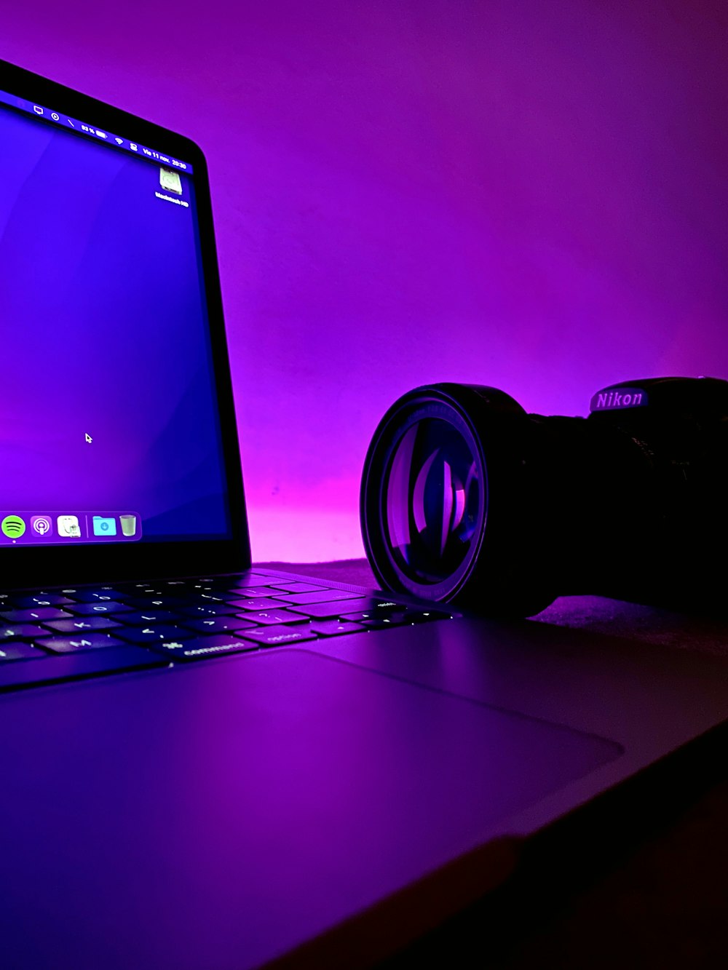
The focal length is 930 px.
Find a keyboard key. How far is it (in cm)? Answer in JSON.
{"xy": [202, 647], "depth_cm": 20.3}
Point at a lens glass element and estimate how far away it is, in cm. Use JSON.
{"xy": [431, 501], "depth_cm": 31.6}
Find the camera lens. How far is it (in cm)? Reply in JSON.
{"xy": [448, 498], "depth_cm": 31.0}
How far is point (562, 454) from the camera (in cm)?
28.5
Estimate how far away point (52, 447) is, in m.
0.263
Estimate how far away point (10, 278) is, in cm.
25.9
